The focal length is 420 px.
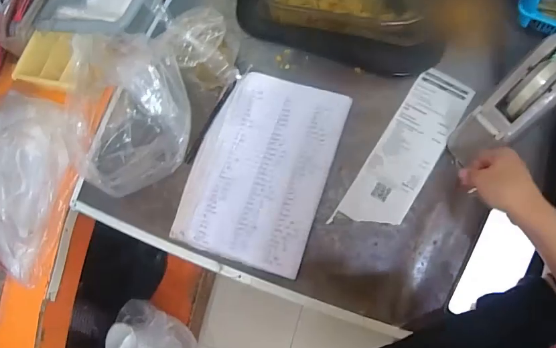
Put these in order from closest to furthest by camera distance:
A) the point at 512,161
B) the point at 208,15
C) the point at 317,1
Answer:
1. the point at 512,161
2. the point at 208,15
3. the point at 317,1

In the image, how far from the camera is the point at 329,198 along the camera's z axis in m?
0.52

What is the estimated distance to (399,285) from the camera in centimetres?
46.9

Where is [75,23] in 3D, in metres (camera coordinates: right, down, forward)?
(-0.340, -0.246, 0.590)

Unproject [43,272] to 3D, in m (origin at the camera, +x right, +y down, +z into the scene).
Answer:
(-0.406, 0.154, 0.608)

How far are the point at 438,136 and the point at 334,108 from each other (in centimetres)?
14.2

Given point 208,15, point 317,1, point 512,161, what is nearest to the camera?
point 512,161

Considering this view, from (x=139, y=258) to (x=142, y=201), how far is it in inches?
29.99

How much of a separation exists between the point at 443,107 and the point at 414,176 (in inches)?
4.09

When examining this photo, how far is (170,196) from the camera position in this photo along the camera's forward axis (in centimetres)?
56.9

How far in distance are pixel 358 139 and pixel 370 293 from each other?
195 millimetres

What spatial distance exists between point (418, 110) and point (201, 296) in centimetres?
92.7

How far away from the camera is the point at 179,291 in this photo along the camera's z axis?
1.20 m

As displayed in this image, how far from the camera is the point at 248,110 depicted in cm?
56.7

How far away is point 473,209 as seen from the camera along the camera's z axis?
468 mm

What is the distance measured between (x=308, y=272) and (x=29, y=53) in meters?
0.65

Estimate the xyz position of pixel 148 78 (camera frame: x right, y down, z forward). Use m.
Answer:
(-0.152, -0.109, 0.455)

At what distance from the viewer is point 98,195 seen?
607 millimetres

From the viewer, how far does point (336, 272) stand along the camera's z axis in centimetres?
49.4

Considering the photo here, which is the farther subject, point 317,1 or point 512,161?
point 317,1

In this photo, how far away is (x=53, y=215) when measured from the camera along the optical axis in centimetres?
60.8
